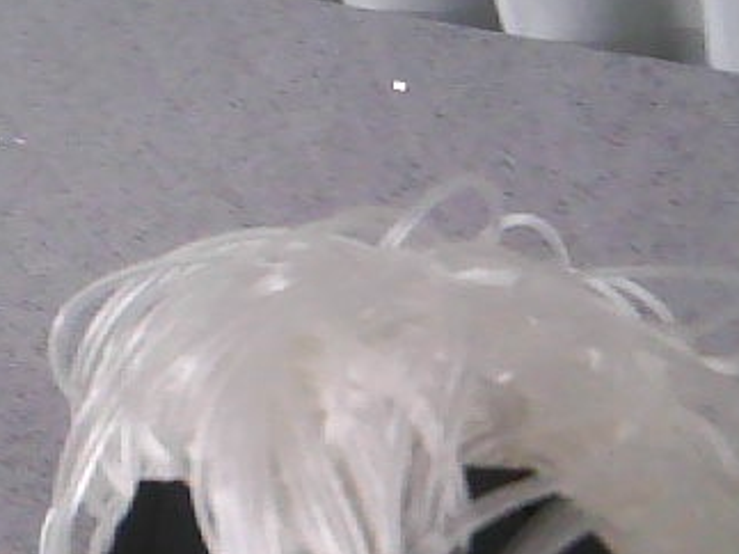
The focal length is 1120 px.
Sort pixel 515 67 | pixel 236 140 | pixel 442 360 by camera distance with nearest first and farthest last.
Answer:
pixel 442 360 < pixel 515 67 < pixel 236 140

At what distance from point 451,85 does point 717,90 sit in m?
0.15

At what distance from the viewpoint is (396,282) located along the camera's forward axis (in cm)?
14.1

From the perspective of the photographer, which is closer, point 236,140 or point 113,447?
point 113,447

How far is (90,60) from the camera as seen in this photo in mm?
838

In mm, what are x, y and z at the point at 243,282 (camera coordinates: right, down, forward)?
(-17, 1, 149)

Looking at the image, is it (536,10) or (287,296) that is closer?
(287,296)

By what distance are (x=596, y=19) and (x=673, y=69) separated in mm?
71

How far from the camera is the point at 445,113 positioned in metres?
0.66

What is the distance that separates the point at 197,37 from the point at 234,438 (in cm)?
72.5

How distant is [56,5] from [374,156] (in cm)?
39.6

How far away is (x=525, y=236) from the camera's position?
0.58 m

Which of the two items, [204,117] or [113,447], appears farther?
[204,117]

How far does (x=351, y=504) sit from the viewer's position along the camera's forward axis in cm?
10.1

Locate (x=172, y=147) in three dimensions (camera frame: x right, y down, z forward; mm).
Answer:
(-130, -85, 733)

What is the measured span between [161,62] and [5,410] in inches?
11.36

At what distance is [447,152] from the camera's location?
2.081 feet

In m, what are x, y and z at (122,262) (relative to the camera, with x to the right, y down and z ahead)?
(-0.152, -0.009, 0.682)

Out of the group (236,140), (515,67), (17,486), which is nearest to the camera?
(17,486)

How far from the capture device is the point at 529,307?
14.7 cm

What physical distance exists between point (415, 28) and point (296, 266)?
23.12 inches

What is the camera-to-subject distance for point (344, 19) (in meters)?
0.75

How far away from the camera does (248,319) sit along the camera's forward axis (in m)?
0.14
